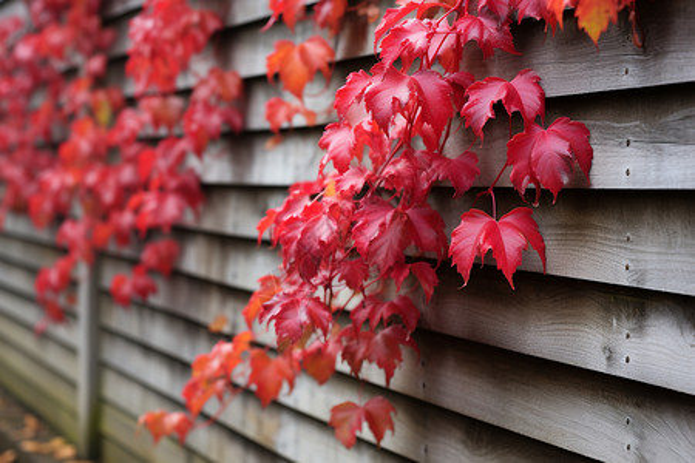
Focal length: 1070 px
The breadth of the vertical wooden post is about 0.07 m.
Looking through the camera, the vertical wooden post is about 4.26 m away.
